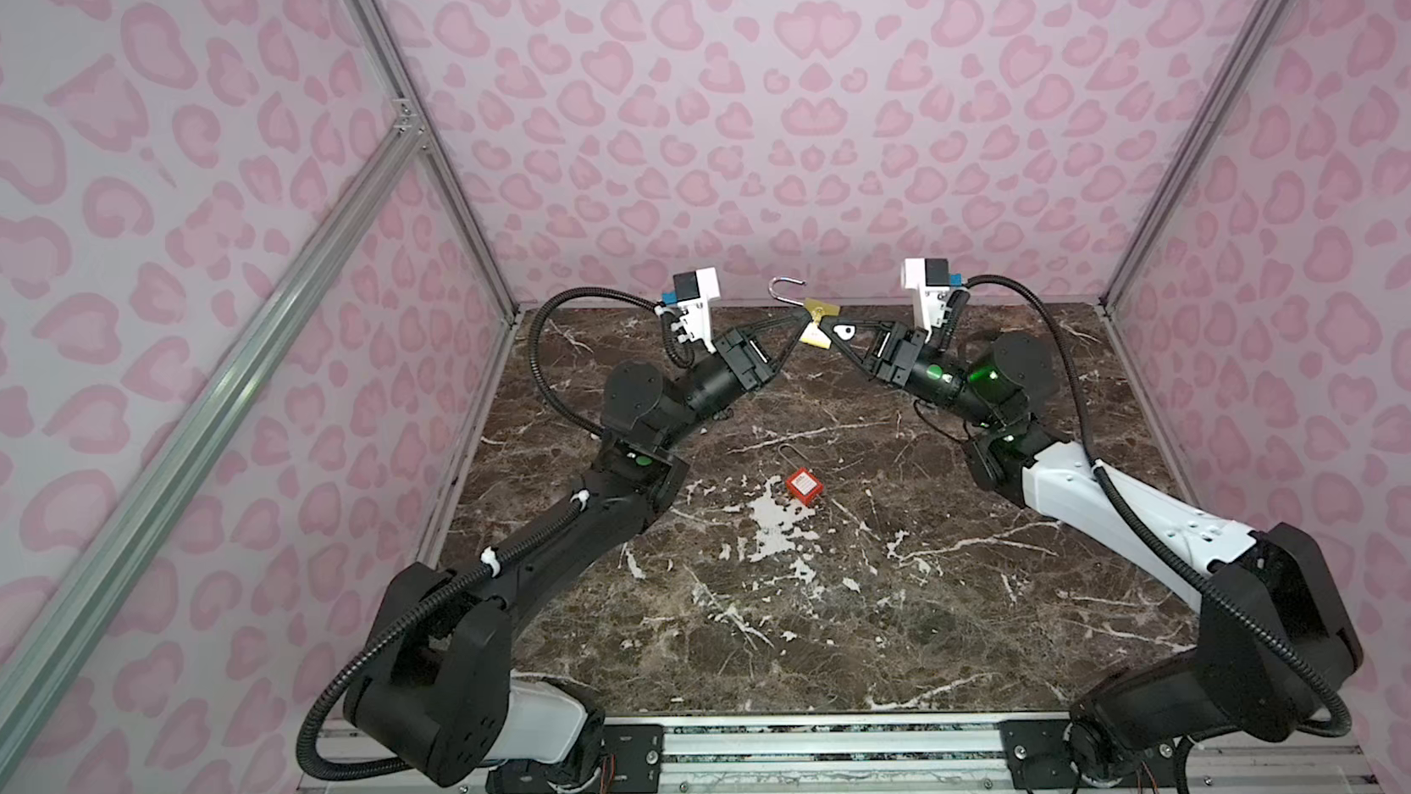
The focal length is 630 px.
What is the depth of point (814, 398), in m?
1.084
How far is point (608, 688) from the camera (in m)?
0.804
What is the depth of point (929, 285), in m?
0.659
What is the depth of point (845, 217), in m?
1.122
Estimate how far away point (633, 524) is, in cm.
59.1
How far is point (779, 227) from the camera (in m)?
1.138
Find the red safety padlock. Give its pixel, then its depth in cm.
(803, 485), 96.0 cm
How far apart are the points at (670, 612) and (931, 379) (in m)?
0.496
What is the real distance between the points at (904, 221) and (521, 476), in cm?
77.3
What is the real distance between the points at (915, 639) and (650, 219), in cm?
79.2
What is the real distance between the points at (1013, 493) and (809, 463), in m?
0.428
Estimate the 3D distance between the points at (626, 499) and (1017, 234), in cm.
89.2
